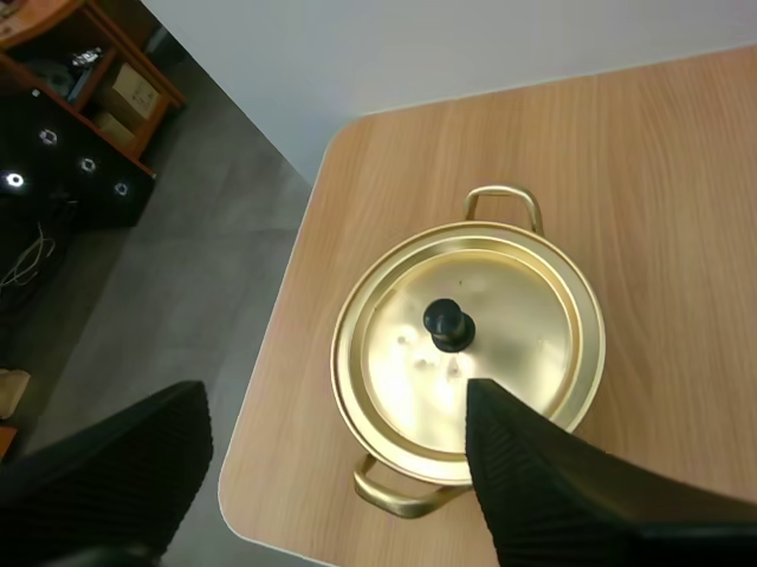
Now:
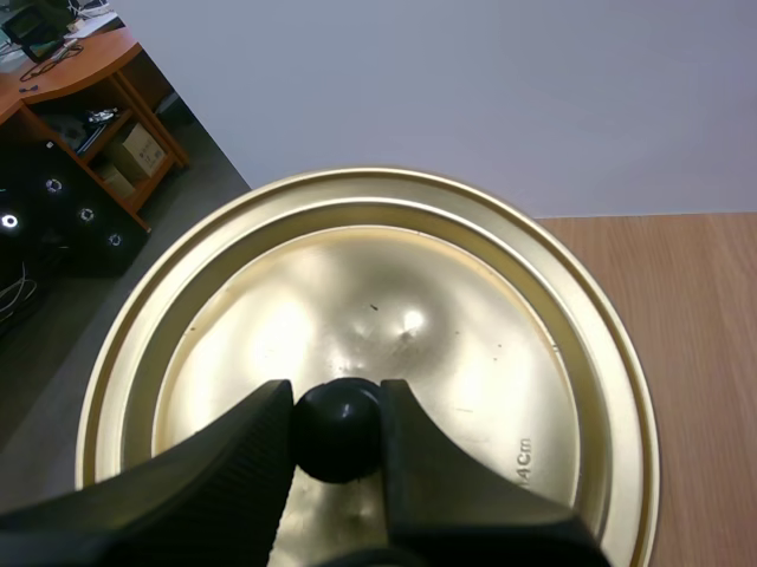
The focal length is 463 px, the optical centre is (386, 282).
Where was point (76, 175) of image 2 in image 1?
[70, 125]
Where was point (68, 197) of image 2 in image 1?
[65, 148]
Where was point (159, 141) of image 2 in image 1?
[150, 81]
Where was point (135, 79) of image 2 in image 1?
[115, 14]
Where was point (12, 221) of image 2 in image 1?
[17, 180]
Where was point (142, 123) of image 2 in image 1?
[130, 63]
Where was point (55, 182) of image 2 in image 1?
[48, 133]
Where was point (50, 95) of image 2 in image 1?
[22, 36]
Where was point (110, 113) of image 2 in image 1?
[94, 54]
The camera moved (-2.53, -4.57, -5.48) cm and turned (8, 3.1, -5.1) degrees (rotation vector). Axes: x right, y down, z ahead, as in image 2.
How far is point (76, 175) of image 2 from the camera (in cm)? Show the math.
Same point in image 1: (70, 125)
Lens distortion: small
Without the rotation = (70, 125) rotated by (-8, -3.1, 5.1) degrees = (59, 162)
Shift in x = 59 - 76 = -17 px
Pixels from centre = 59 - 386 = -327 px
Depth = (focal length * move right - pixels from centre * move ahead) / shift = (463 * (-2.53) - (-327) * (-5.48)) / (-17) = (-1171.39 - 1791.96) / (-17) = -2963.35 / (-17) = 174.3 cm
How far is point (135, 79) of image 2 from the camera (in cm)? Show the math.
Same point in image 1: (115, 14)
Lens distortion: small
Without the rotation = (115, 14) rotated by (-8, -3.1, 5.1) degrees = (123, 65)
Shift in y = 65 - 79 = -14 px
Pixels from centre = 65 - 282 = -217 px
Depth = (focal length * move down - pixels from centre * move ahead) / shift = (463 * (-4.57) - (-217) * (-5.48)) / (-14) = (-2115.91 - 1189.16) / (-14) = -3305.07 / (-14) = 236.1 cm
